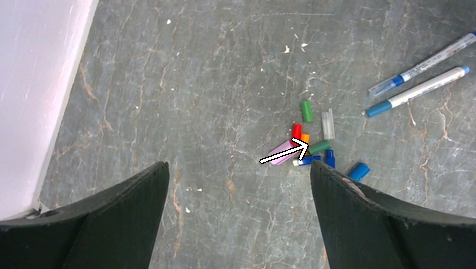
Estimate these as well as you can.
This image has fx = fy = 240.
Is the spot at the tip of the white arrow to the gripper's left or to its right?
Right
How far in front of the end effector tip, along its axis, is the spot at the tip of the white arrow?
5.2 in
